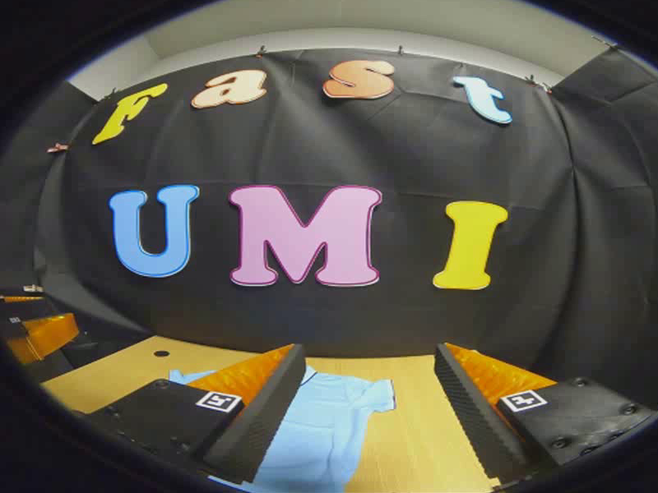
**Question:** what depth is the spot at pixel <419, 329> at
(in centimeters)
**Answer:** approx. 66.3 centimetres

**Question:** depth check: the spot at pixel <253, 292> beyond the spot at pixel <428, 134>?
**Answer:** yes

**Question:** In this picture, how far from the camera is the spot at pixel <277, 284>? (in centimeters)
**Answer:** approx. 66.5 centimetres

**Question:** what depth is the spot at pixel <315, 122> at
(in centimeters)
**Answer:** approx. 59.6 centimetres

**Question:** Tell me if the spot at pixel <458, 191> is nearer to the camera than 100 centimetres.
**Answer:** yes

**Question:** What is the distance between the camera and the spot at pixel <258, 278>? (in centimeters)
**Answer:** approx. 65.7 centimetres

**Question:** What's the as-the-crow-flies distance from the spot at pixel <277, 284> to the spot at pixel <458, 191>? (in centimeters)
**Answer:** approx. 53.9 centimetres

